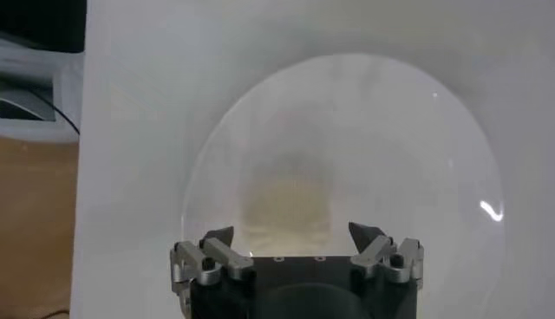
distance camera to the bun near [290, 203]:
27.1 cm
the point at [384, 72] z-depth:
26.6 cm
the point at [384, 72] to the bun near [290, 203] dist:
15.0 cm
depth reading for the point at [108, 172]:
24.5 cm
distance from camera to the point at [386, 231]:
28.9 cm
